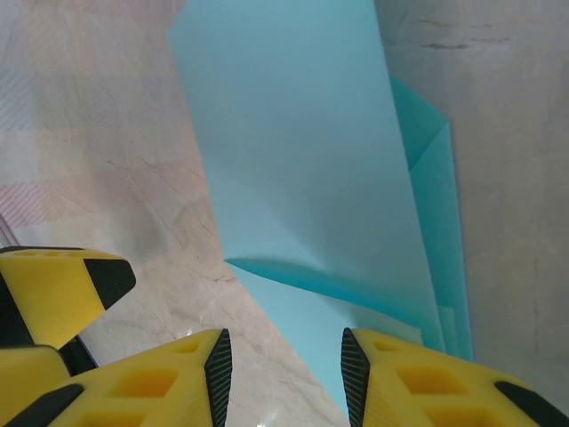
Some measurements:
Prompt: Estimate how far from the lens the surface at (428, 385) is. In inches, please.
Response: 2.8 inches.

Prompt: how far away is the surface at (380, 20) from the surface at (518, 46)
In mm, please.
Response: 32 millimetres.

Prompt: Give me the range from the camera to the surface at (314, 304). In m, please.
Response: 0.122 metres.

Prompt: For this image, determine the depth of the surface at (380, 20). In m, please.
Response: 0.088 metres.

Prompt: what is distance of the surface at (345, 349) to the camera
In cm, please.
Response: 8.9 centimetres.

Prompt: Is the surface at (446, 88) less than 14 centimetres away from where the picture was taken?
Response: Yes.

